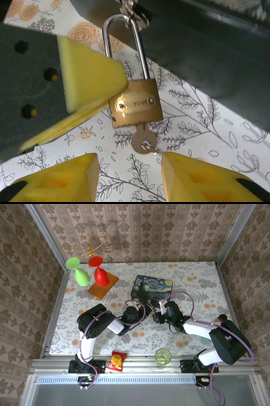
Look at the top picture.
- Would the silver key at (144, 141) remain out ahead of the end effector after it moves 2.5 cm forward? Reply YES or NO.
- NO.
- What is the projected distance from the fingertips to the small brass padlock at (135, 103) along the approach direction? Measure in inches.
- 0.6 in.
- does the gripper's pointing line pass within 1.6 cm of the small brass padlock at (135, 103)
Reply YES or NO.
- NO.
